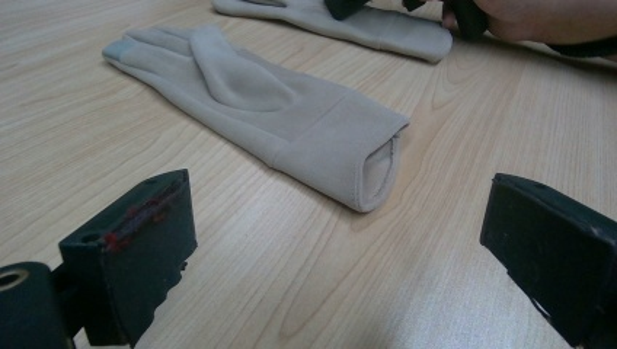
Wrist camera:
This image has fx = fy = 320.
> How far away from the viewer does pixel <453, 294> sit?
About 135 millimetres
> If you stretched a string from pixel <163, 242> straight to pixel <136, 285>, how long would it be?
About 12 millimetres
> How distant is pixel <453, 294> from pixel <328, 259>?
About 56 millimetres
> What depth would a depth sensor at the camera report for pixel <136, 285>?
About 68 millimetres
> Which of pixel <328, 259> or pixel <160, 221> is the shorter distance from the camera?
Pixel <160, 221>
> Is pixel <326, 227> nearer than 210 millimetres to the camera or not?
Yes
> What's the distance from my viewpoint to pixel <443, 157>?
About 195 millimetres
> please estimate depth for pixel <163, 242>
About 76 millimetres
